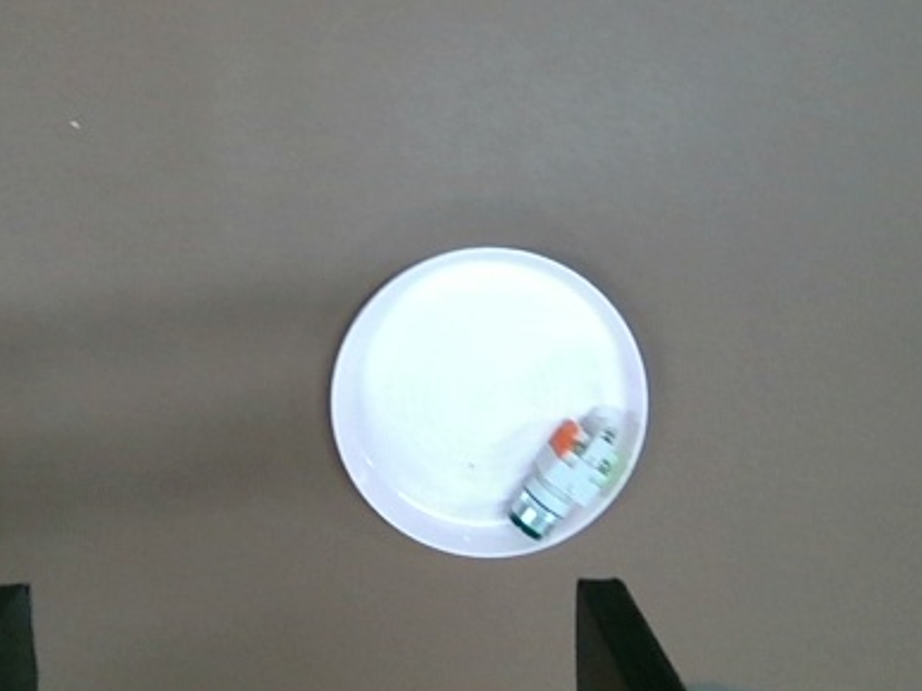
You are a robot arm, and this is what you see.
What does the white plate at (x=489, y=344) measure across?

About 18.5 centimeters across.

